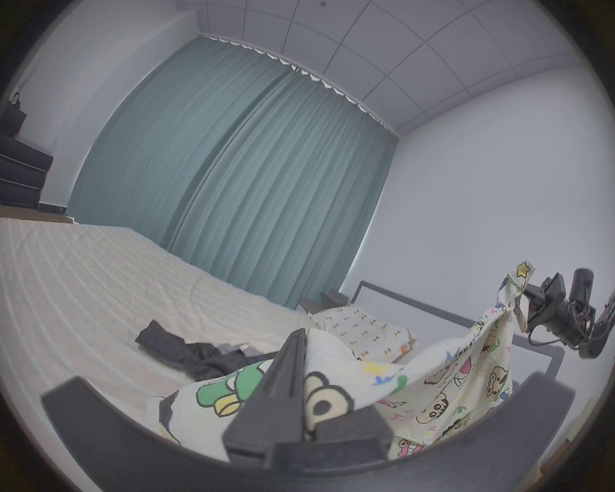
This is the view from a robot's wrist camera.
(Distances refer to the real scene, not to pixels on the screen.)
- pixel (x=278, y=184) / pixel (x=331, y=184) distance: 55 centimetres
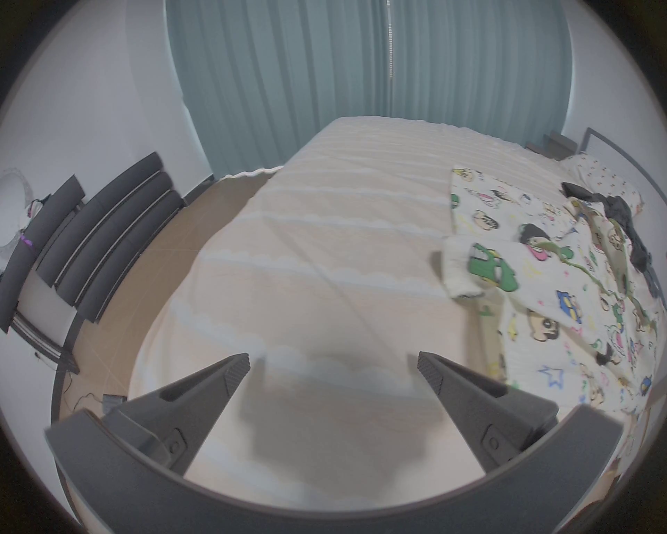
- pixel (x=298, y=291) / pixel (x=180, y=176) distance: 183 centimetres
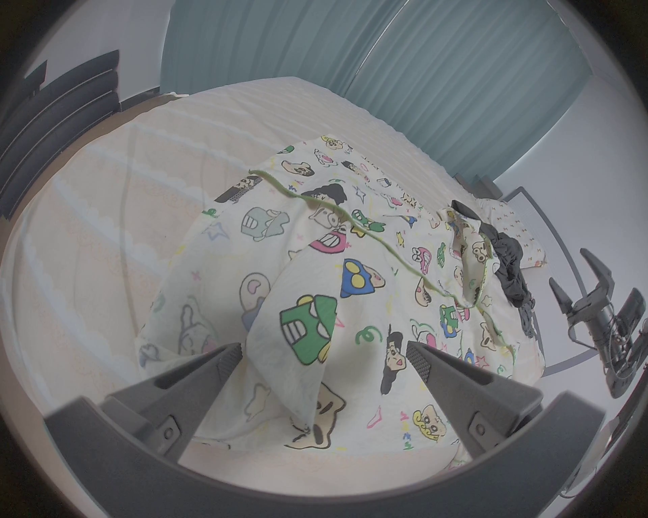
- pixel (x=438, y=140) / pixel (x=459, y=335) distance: 161 centimetres
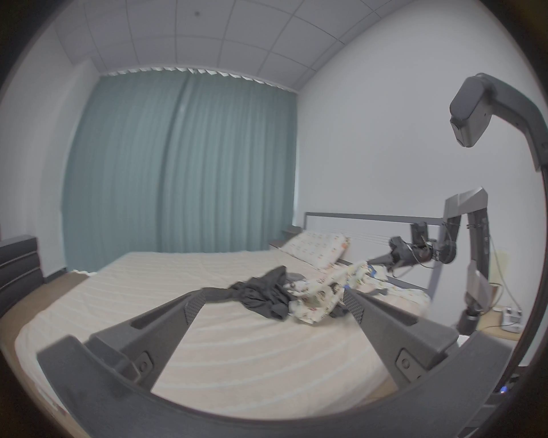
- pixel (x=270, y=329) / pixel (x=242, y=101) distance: 243 centimetres
